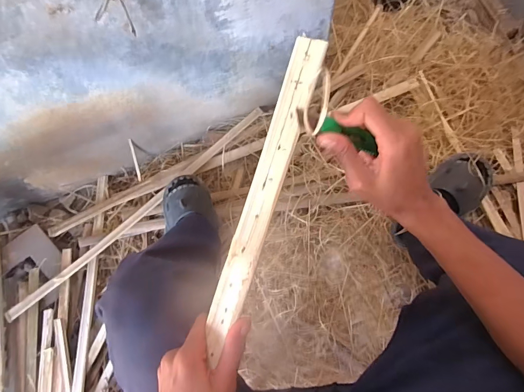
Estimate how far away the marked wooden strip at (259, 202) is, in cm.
35.4
